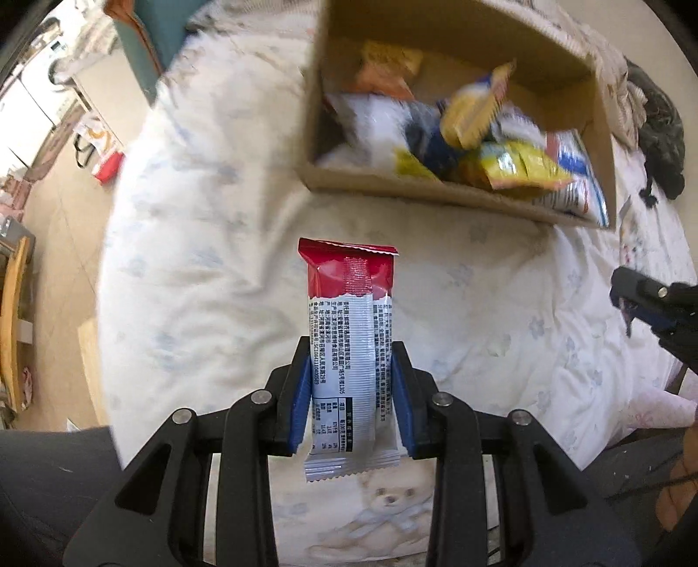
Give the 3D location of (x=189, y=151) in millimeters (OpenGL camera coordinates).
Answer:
(-169, 136, -223)

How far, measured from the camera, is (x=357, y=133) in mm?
165

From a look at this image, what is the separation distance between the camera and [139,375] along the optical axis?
160 mm

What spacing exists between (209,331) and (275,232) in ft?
0.306

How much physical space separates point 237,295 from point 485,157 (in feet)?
0.667

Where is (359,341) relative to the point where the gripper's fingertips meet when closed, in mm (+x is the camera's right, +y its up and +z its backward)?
(4, 10, 24)

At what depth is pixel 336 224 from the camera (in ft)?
0.706

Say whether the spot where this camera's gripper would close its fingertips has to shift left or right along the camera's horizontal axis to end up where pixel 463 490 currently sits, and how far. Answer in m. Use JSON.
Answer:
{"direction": "right", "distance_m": 0.025}

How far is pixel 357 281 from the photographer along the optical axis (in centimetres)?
11.1

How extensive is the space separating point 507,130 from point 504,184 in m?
0.062

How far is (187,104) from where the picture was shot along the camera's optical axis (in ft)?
0.808

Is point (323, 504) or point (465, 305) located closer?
point (323, 504)

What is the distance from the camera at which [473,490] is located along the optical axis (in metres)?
0.041

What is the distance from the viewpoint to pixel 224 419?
71 mm

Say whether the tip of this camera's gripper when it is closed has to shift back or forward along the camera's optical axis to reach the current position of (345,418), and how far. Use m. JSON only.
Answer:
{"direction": "back", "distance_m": 0.026}

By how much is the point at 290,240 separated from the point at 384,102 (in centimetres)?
13.1

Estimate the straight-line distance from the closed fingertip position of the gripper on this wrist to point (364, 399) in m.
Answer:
0.030

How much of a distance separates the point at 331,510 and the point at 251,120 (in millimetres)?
371

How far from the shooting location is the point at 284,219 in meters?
0.209

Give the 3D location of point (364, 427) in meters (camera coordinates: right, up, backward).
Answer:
(0.006, -0.065, -0.107)

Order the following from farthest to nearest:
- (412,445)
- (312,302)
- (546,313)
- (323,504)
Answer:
(546,313) > (323,504) > (312,302) > (412,445)

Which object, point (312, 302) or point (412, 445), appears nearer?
point (412, 445)

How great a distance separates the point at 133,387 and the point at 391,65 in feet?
1.217

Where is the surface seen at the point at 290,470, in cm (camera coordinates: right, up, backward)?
(-4.3, -13.6, -15.3)

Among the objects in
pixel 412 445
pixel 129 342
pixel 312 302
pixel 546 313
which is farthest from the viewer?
pixel 546 313

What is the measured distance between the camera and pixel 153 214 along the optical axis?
202 mm

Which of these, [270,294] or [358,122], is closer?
[358,122]
